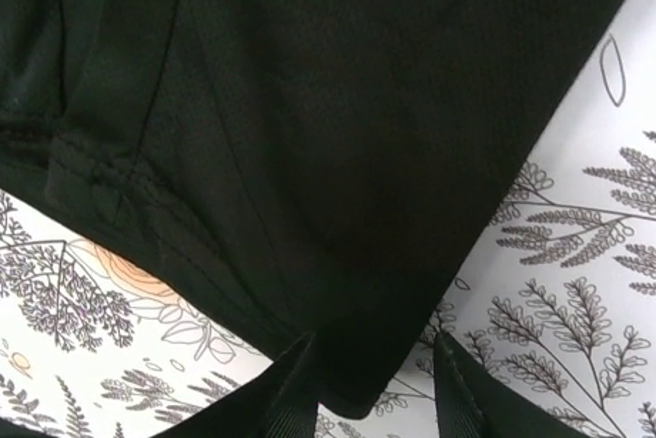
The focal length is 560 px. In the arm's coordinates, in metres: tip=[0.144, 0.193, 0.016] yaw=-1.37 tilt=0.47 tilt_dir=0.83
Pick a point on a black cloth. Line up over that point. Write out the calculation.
Black cloth: pixel (290, 117)
Spot straight below the gripper: (377, 343)
Error right in the picture ≈ -0.021 m
Error up in the picture ≈ 0.059 m
Picture right, in the arm's axes = (cos(yaw), sin(yaw)) = (cos(-1.37), sin(-1.37)) = (0.199, -0.980)
Picture up, in the arm's axes = (-sin(yaw), cos(yaw)) = (0.980, 0.199)
Move = error right × picture right + error up × picture up = -0.021 × (0.199, -0.980) + 0.059 × (0.980, 0.199) = (0.054, 0.032) m
New position = tip + move = (0.144, 0.193) + (0.054, 0.032) = (0.198, 0.225) m
Distance to move = √(0.054² + 0.032²) = 0.063 m
Lined up before moving (within 0.02 m)? 0.063 ≥ 0.02, so no
